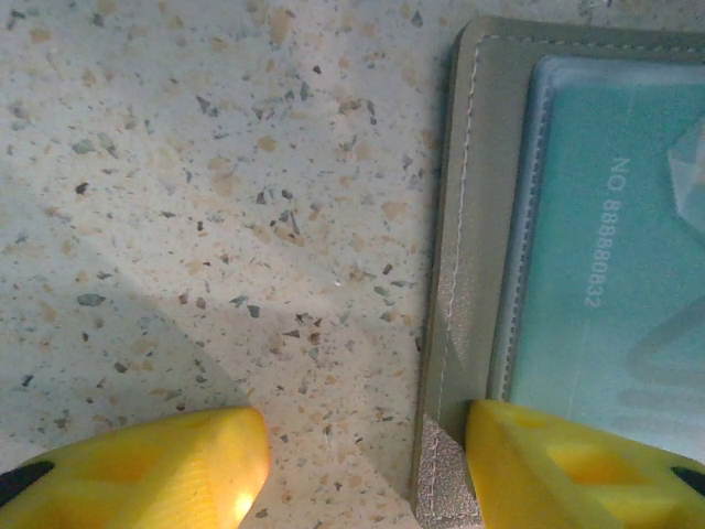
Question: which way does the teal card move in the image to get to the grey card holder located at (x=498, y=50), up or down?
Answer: Up.

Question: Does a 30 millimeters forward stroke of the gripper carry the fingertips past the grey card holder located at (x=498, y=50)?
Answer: Yes.

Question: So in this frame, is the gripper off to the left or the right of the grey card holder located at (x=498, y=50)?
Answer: Left.

